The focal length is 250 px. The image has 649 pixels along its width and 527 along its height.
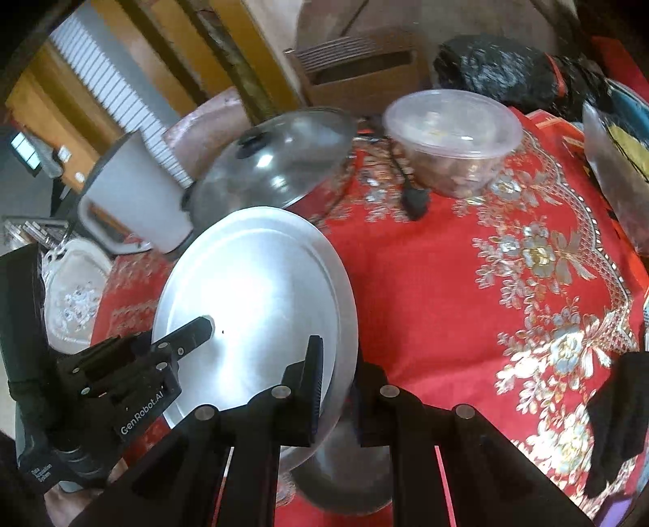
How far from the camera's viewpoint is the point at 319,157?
1.105ft

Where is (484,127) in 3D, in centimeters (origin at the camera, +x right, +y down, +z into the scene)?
(17.2, -17.0, 20.2)

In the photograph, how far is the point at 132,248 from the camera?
38.1 cm

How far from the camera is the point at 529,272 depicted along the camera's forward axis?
0.203 m

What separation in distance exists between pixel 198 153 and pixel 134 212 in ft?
2.190

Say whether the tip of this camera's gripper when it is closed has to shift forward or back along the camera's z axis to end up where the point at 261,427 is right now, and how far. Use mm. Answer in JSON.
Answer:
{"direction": "back", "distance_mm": 69}

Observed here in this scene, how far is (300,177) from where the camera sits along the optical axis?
38.0 cm

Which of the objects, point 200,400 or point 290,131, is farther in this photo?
point 290,131

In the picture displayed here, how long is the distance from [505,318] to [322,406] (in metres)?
0.203

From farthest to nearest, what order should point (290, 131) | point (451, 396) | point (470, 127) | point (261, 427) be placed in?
point (290, 131) > point (470, 127) > point (451, 396) > point (261, 427)

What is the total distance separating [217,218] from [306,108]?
0.234m

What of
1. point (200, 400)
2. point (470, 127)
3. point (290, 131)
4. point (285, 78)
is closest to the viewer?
point (200, 400)

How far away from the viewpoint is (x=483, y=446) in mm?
50

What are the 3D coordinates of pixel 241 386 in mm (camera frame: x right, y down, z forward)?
(-63, 76, 156)

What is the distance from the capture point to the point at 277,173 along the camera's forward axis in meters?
0.394

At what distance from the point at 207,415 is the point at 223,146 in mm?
1008

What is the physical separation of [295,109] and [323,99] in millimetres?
177

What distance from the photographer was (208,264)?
159 millimetres

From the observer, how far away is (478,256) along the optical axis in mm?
234

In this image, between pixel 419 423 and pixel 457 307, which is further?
pixel 457 307

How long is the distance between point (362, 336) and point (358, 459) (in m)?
0.122

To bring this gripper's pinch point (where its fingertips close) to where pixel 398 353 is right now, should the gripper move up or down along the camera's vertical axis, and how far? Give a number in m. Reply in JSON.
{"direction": "down", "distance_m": 0.033}

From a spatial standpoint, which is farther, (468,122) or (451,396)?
(468,122)

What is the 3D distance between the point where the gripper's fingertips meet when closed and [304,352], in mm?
31

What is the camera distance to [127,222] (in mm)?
328

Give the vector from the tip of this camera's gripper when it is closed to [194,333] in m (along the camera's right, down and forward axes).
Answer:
(-0.095, 0.001, 0.020)

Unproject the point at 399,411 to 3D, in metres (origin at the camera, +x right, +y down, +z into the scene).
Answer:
(0.021, 0.041, 0.067)
